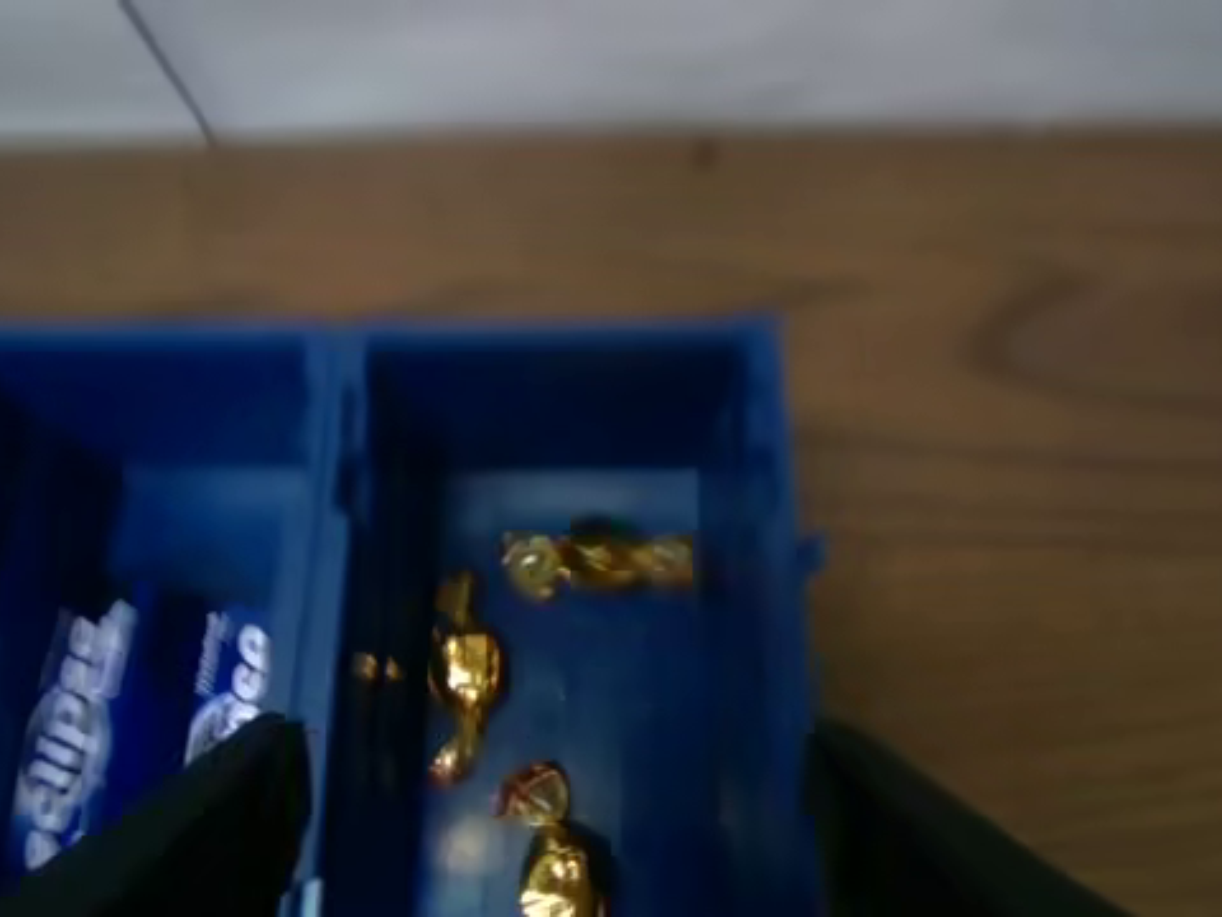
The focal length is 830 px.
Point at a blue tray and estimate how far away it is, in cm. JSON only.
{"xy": [268, 469], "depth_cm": 25.2}
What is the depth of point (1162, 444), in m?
0.254
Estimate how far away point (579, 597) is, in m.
0.243
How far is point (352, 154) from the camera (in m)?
0.296
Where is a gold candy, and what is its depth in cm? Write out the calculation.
Position in the image: (464, 661)
Edges: (465, 571), (465, 775)
Span in the image = 775 − 571 = 204 px
Actual span ≈ 5.6 cm
Distance from the camera = focal length × actual span / span in the image = 830 × 5.6 / 204 = 22.8 cm
